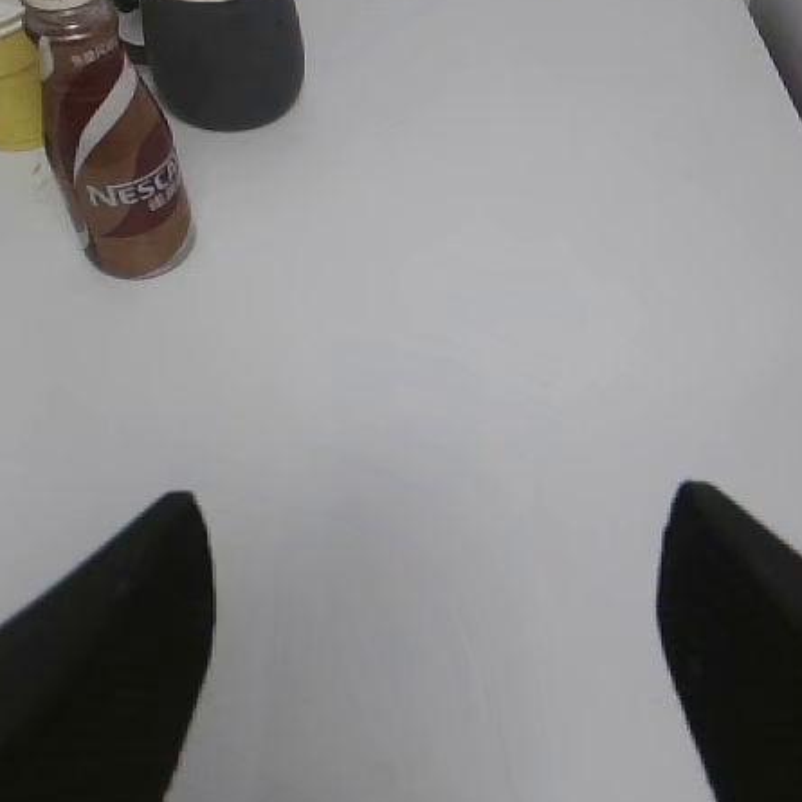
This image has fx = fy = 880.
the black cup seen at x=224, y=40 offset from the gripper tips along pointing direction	41.1 cm
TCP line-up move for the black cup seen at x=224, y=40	10.9 cm to the left, then 3.8 cm up
